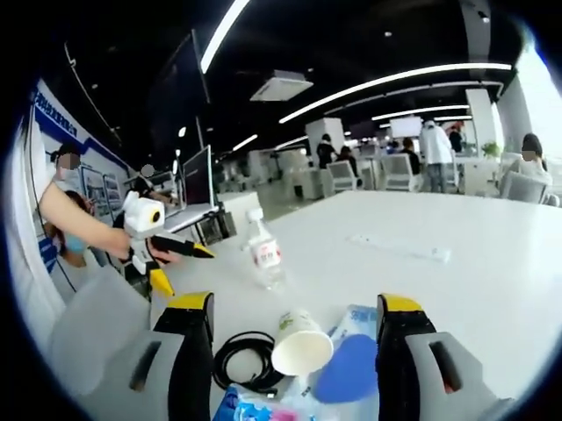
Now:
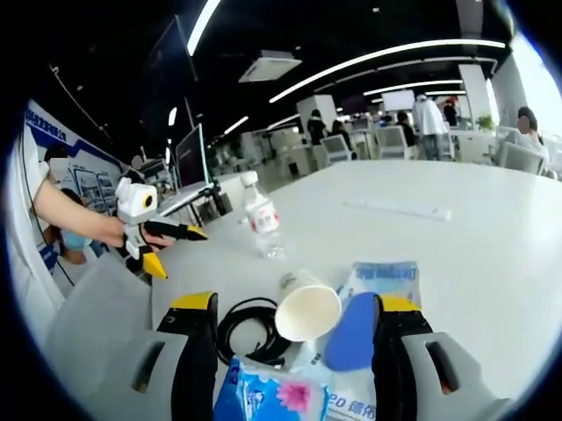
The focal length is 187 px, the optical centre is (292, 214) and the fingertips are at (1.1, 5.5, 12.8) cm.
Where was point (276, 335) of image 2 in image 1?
[270, 368]
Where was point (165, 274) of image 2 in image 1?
[172, 292]
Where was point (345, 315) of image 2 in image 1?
[337, 353]
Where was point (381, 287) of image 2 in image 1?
[373, 330]
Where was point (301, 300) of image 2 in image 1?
[297, 343]
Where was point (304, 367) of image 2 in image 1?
[294, 398]
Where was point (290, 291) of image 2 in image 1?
[287, 333]
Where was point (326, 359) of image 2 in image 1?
[315, 391]
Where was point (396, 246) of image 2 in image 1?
[392, 288]
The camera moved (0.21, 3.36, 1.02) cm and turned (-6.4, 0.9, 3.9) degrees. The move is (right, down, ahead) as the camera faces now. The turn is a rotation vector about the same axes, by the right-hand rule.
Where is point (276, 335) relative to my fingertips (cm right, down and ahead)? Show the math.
Match in image 1: (270, 368)
Lens distortion: too large to triangulate
Depth ≈ 19.6 cm
Right of the camera ≈ -2.1 cm
Down from the camera ≈ 15.1 cm
From the fingertips = (right, down, depth) − fingertips = (-2.1, 15.1, 19.6) − (1.1, 5.5, 12.8) = (-3.2, 9.6, 6.8) cm
Between the fingers? no
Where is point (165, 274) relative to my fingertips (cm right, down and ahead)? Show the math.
Match in image 1: (172, 292)
Lens distortion: too large to triangulate
Depth ≈ 20.7 cm
Right of the camera ≈ -17.9 cm
Down from the camera ≈ 8.6 cm
From the fingertips = (right, down, depth) − fingertips = (-17.9, 8.6, 20.7) − (1.1, 5.5, 12.8) = (-19.0, 3.1, 7.9) cm
Between the fingers? no
